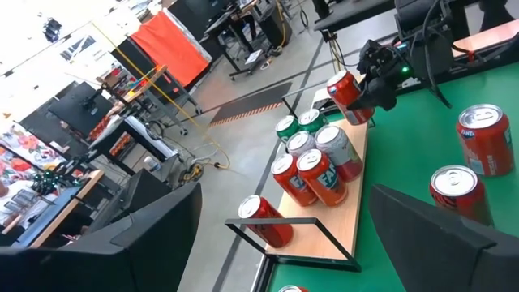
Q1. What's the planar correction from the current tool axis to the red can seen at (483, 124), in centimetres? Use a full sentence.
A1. Aligning the claw with the red can seen at (483, 124) in the tool frame takes 33.1 cm to the right and 4.7 cm down.

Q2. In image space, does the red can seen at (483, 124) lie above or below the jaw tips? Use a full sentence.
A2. In the photo, the red can seen at (483, 124) is above the jaw tips.

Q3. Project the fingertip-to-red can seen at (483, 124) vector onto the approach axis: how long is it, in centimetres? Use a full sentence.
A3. Along the tool axis, the red can seen at (483, 124) sits beyond the tool tip by 29.3 cm.

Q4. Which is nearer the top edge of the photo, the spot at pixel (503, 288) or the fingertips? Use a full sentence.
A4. The fingertips are closer to the top edge than the spot at pixel (503, 288).

